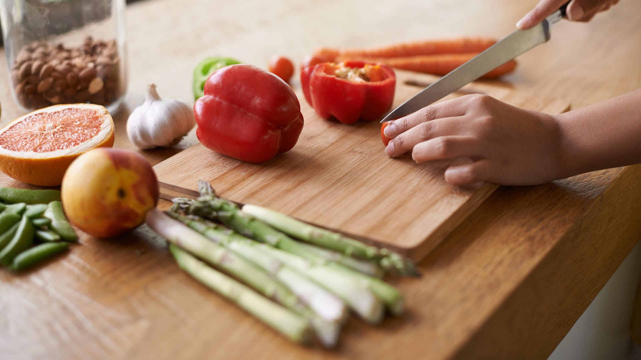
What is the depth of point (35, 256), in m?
0.91
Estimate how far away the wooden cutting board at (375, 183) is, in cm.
97.1
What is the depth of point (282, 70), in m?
1.24
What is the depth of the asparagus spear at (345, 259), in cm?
87.8
